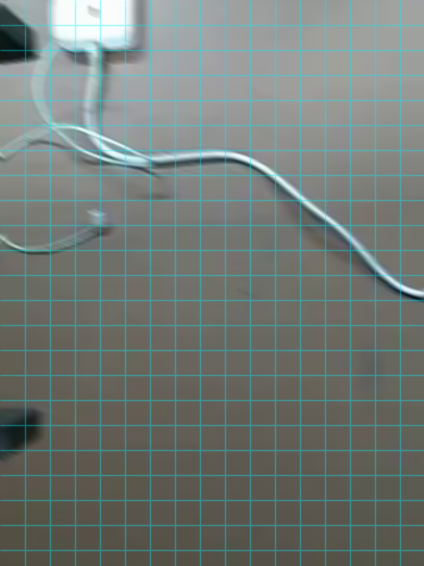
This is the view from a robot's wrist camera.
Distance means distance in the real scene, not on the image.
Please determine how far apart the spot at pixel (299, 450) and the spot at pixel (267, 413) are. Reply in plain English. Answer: It's about 0.051 m.
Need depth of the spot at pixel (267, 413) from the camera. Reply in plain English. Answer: Roughly 0.626 m.
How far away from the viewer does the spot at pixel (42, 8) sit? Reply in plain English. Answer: It's roughly 0.671 m from the lens.
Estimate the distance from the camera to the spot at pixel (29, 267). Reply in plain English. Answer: Roughly 0.657 m from the viewpoint.
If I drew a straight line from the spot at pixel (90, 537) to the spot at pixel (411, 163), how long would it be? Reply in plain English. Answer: It comes to 0.531 m.
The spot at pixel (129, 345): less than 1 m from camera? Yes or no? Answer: Yes.
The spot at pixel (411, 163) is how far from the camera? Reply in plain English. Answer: 0.626 m or so.
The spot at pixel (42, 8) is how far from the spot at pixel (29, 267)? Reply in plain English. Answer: It's about 0.297 m.
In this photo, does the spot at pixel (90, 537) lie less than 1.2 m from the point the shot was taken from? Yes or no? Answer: Yes.
